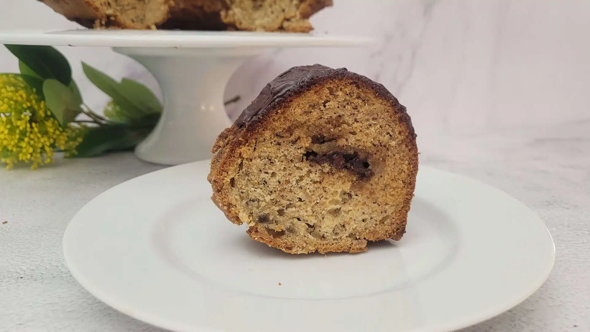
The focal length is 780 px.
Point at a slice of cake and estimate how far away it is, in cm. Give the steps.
Pixel: (318, 164)
Edge pixels: (208, 178), (415, 149)
Span in pixels = √((415 − 208)² + (178 − 149)²) = 209 px
Actual span ≈ 8.2 cm
Depth = focal length × actual span ÷ span in pixels = 780 × 8.2 ÷ 209 = 30.6 cm
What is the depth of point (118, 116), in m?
0.49
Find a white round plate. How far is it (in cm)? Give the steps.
Pixel: (304, 292)
Edge pixels: (67, 257), (552, 264)
Span in pixels = √((552 − 67)² + (264 − 257)²) = 485 px
Actual span ≈ 17.7 cm
Depth = focal length × actual span ÷ span in pixels = 780 × 17.7 ÷ 485 = 28.5 cm
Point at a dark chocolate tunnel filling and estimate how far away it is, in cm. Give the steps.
Pixel: (342, 162)
Edge pixels: (303, 153), (370, 168)
Span in pixels = √((370 − 303)² + (168 − 153)²) = 69 px
Actual span ≈ 2.7 cm
Depth = focal length × actual span ÷ span in pixels = 780 × 2.7 ÷ 69 = 30.5 cm
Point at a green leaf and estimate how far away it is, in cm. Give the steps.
Pixel: (110, 140)
Edge pixels: (76, 148), (148, 132)
Span in pixels = √((148 − 76)² + (148 − 132)²) = 74 px
Actual span ≈ 4.5 cm
Depth = focal length × actual span ÷ span in pixels = 780 × 4.5 ÷ 74 = 47.4 cm
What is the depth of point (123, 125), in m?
0.49
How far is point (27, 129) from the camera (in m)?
0.42
